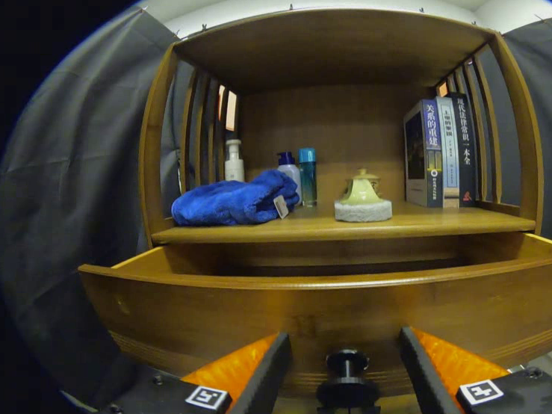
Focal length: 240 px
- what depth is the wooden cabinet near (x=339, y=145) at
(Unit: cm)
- 61.3 cm
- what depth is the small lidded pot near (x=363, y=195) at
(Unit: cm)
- 29.5 cm
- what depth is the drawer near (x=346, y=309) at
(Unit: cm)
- 12.8 cm
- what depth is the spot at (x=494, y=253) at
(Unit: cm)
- 25.0 cm
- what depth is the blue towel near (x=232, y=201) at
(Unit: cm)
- 33.4 cm
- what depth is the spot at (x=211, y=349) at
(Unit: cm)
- 15.7 cm
